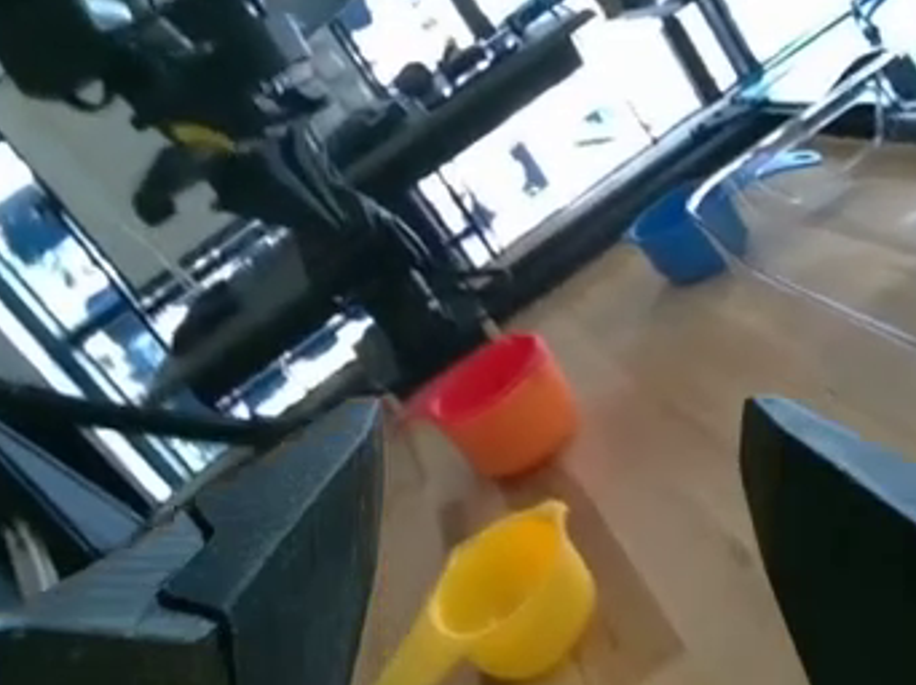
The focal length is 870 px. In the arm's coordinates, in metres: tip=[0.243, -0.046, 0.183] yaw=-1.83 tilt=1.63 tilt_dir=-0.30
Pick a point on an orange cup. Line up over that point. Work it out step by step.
Orange cup: at (502, 402)
Where the gripper would land: below the picture
Error right in the picture ≈ -0.091 m
Error up in the picture ≈ 0.368 m
Picture right, in the arm's axes = (cos(yaw), sin(yaw)) = (cos(-1.83), sin(-1.83)) = (-0.256, -0.967)
Picture up, in the arm's axes = (-sin(yaw), cos(yaw)) = (0.967, -0.256)
Move = error right × picture right + error up × picture up = -0.091 × (-0.256, -0.967) + 0.368 × (0.967, -0.256) = (0.379, -0.006) m
New position = tip + move = (0.243, -0.046) + (0.379, -0.006) = (0.622, -0.052) m
Length of the move = √(0.379² + (-0.006)²) = 0.379 m
Lined up already (within 0.02 m)? 0.379 ≥ 0.02, so no
